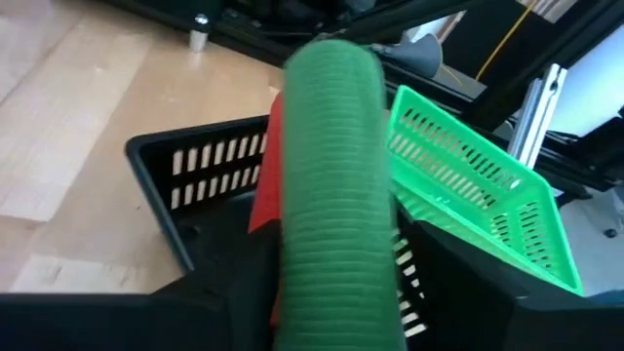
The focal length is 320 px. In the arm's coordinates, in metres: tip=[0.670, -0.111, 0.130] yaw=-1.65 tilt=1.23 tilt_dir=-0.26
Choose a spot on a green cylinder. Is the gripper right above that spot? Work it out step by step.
Green cylinder: at (335, 195)
Spot straight below the gripper: (343, 233)
Error right in the picture: about -0.014 m
Error up in the picture: about -0.004 m
Picture right, in the arm's axes = (cos(yaw), sin(yaw)) = (cos(-1.65), sin(-1.65)) = (-0.079, -0.997)
Picture up, in the arm's axes = (-sin(yaw), cos(yaw)) = (0.997, -0.079)
Move = error right * picture right + error up * picture up = -0.014 * (-0.079, -0.997) + (-0.004) * (0.997, -0.079) = (-0.003, 0.014) m
Goal = tip + move = (0.670, -0.111) + (-0.003, 0.014) = (0.667, -0.097) m
Length of the move = sqrt((-0.003)^2 + 0.014^2) = 0.014 m
Lined up (within 0.02 m)? 0.014 < 0.02, so yes
